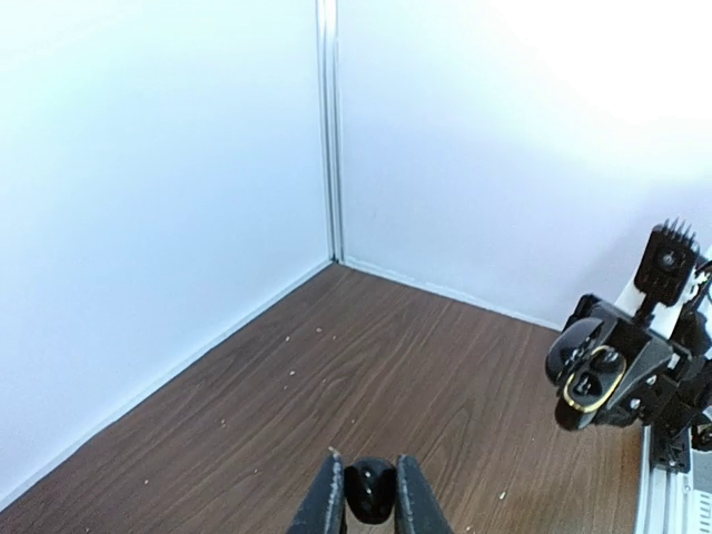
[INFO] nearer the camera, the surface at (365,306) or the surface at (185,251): the surface at (185,251)
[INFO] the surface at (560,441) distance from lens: 43.5 centimeters
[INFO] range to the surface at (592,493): 35.8 centimeters
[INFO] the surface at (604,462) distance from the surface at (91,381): 74.5 centimeters
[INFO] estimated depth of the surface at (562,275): 64.6 centimeters
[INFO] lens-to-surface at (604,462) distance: 39.4 centimeters
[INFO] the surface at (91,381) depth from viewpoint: 45.0 centimeters
